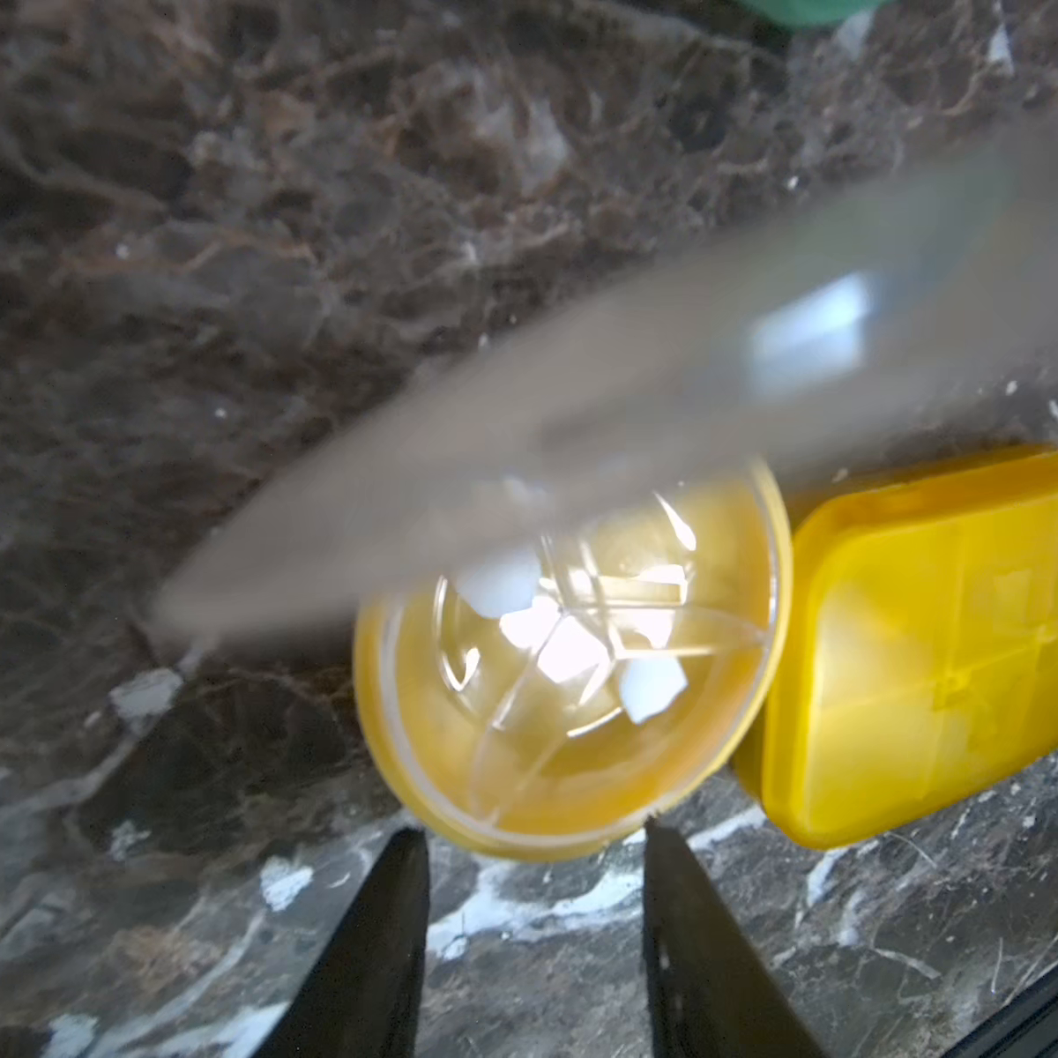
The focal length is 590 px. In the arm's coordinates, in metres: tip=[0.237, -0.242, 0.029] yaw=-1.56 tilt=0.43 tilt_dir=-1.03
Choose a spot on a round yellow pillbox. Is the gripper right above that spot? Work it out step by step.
Round yellow pillbox: pixel (566, 716)
Spot straight below the gripper: (495, 786)
Gap right in the picture: about 0.009 m
Gap up in the picture: about 0.019 m
Picture right, in the arm's axes = (cos(yaw), sin(yaw)) = (cos(-1.56), sin(-1.56)) = (0.011, -1.000)
Picture up, in the arm's axes = (-sin(yaw), cos(yaw)) = (1.000, 0.011)
Move = gap right * picture right + gap up * picture up = 0.009 * (0.011, -1.000) + 0.019 * (1.000, 0.011) = (0.019, -0.009) m
Goal = tip + move = (0.237, -0.242) + (0.019, -0.009) = (0.256, -0.251) m
Length of the move = sqrt(0.019^2 + (-0.009)^2) = 0.021 m
Lined up (within 0.02 m)? 0.021 >= 0.02, so no
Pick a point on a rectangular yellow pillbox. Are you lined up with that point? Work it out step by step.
Rectangular yellow pillbox: pixel (949, 641)
Spot straight below the gripper: (495, 786)
Gap right in the picture: about 0.085 m
Gap up in the picture: about 0.023 m
Picture right, in the arm's axes = (cos(yaw), sin(yaw)) = (cos(-1.56), sin(-1.56)) = (0.011, -1.000)
Picture up, in the arm's axes = (-sin(yaw), cos(yaw)) = (1.000, 0.011)
Move = gap right * picture right + gap up * picture up = 0.085 * (0.011, -1.000) + 0.023 * (1.000, 0.011) = (0.024, -0.085) m
Goal = tip + move = (0.237, -0.242) + (0.024, -0.085) = (0.261, -0.327) m
Length of the move = sqrt(0.024^2 + (-0.085)^2) = 0.088 m
Lined up (within 0.02 m)? 0.088 >= 0.02, so no
